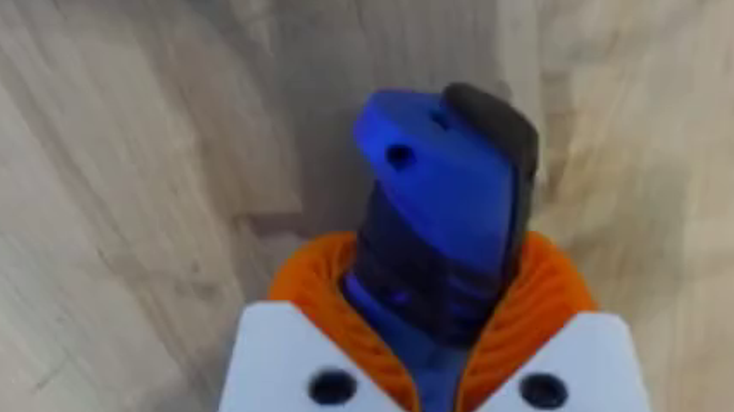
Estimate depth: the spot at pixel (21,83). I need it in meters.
0.175m from the camera.
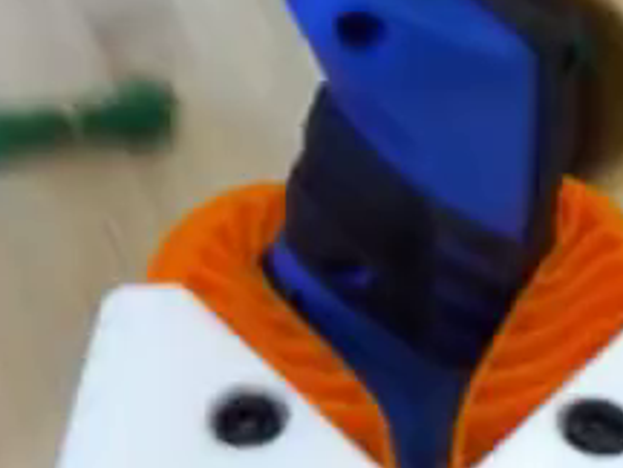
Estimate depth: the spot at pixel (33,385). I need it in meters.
0.530m from the camera.
